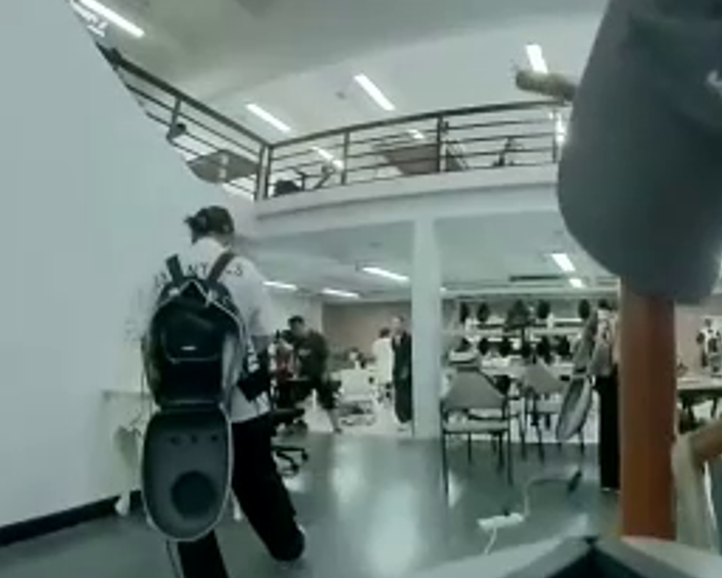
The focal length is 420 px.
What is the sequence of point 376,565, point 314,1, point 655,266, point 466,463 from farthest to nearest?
1. point 314,1
2. point 466,463
3. point 376,565
4. point 655,266

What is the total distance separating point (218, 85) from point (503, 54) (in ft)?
13.19

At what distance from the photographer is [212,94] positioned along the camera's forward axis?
21.280 feet

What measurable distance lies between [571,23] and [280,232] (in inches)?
160.89

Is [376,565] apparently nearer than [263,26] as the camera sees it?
Yes

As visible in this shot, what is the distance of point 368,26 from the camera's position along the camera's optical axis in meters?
5.10

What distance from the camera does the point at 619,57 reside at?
16.5cm

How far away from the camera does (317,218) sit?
16.840ft

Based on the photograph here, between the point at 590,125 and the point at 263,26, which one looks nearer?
the point at 590,125

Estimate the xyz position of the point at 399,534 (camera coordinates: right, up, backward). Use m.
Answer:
(0.112, -1.283, -2.121)

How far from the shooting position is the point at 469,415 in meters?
3.02

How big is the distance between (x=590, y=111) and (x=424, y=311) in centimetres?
409.2

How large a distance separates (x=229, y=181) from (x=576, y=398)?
16.449ft

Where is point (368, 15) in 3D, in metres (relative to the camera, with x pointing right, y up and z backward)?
(-0.154, 3.221, -4.970)

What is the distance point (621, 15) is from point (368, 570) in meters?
2.15

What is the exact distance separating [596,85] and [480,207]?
412.1 cm

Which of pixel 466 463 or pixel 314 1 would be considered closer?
pixel 466 463

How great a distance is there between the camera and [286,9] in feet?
17.08

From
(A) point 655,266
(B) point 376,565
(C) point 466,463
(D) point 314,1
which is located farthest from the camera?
(D) point 314,1

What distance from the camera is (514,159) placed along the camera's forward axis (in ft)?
13.98

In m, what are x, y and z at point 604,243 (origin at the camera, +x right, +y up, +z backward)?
(0.113, 0.025, -0.182)

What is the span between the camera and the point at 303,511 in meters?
2.61

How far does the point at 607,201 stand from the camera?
17.9 centimetres
